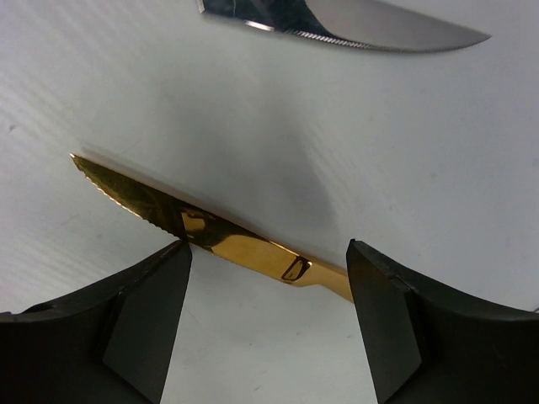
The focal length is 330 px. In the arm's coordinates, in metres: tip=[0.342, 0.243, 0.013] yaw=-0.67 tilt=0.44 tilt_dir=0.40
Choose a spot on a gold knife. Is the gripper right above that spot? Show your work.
Gold knife: at (210, 231)
Spot straight below the gripper: (263, 238)
Offset right in the picture ≈ -0.023 m
Offset up in the picture ≈ 0.007 m
Picture right, in the arm's axes = (cos(yaw), sin(yaw)) = (cos(-0.67), sin(-0.67)) = (0.784, -0.621)
Picture up, in the arm's axes = (-sin(yaw), cos(yaw)) = (0.621, 0.784)
Move = offset right * picture right + offset up * picture up = -0.023 * (0.784, -0.621) + 0.007 * (0.621, 0.784) = (-0.014, 0.020) m
Target = tip + move = (0.342, 0.243) + (-0.014, 0.020) = (0.328, 0.263) m
Length of the move = sqrt((-0.014)^2 + 0.020^2) = 0.024 m
Lined up (within 0.02 m)? 0.024 >= 0.02, so no
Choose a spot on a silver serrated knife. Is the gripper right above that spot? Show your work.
Silver serrated knife: at (364, 24)
Spot straight below the gripper: (263, 238)
Offset right in the picture ≈ 0.039 m
Offset up in the picture ≈ 0.089 m
Picture right, in the arm's axes = (cos(yaw), sin(yaw)) = (cos(-0.67), sin(-0.67)) = (0.784, -0.621)
Picture up, in the arm's axes = (-sin(yaw), cos(yaw)) = (0.621, 0.784)
Move = offset right * picture right + offset up * picture up = 0.039 * (0.784, -0.621) + 0.089 * (0.621, 0.784) = (0.086, 0.046) m
Target = tip + move = (0.342, 0.243) + (0.086, 0.046) = (0.428, 0.289) m
Length of the move = sqrt(0.086^2 + 0.046^2) = 0.098 m
Lined up (within 0.02 m)? 0.098 >= 0.02, so no
